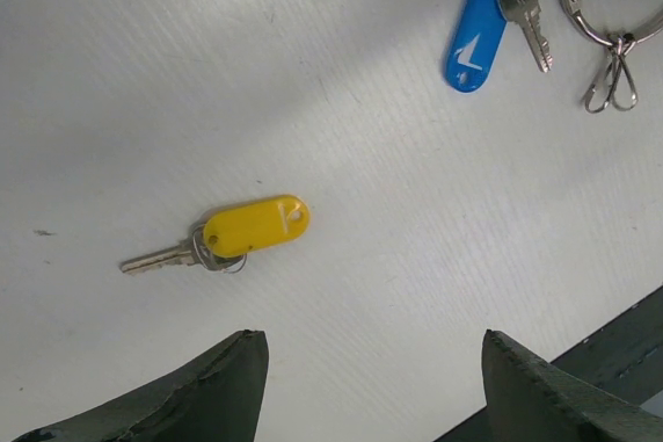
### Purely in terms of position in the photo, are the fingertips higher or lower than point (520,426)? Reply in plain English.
In the photo, the fingertips appear higher than point (520,426).

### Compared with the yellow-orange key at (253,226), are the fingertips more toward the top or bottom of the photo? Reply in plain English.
The fingertips are closer to the bottom edge than the yellow-orange key at (253,226).

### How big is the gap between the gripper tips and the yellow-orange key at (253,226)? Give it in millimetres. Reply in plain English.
About 107 mm from the yellow-orange key at (253,226).

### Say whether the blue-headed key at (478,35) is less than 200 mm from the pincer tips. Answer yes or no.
yes

